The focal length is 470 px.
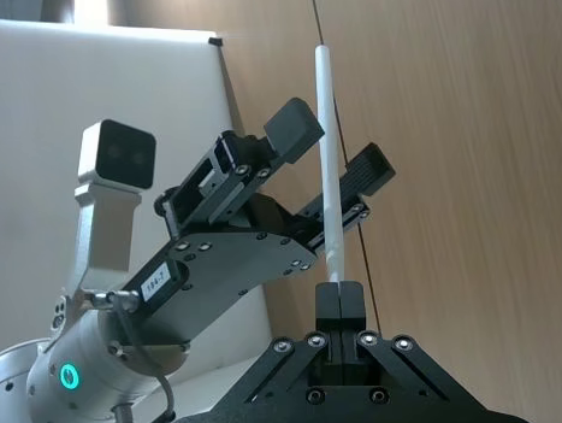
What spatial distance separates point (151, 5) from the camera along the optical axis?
4.104ft

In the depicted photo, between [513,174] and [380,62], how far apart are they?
224 mm

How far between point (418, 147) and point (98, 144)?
39.5 cm

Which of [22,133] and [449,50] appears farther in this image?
[22,133]

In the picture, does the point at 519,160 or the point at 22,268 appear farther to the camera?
the point at 22,268

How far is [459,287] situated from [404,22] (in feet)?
1.063

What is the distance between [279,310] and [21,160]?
1.669 ft

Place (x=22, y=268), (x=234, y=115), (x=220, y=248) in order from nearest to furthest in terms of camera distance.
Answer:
(x=220, y=248), (x=22, y=268), (x=234, y=115)

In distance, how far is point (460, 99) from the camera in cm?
50.1

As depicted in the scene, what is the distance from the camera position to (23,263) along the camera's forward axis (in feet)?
2.433

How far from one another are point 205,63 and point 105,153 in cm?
65.7

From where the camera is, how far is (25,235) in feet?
2.443

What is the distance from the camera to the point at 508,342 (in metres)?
0.519

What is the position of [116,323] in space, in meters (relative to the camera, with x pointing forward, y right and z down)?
(0.242, -0.081, 0.055)

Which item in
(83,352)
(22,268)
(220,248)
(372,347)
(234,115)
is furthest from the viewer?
(234,115)

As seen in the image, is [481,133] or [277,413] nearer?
[277,413]

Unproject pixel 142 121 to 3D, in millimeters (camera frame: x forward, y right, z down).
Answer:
(839, -243, -160)

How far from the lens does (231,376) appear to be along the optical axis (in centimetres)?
84.5

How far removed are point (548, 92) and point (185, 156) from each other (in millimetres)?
621

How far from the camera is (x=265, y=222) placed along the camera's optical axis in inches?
8.29

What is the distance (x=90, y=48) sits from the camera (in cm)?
80.0

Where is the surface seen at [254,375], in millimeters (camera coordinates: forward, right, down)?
(139, -7, 47)

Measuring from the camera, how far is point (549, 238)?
451 millimetres
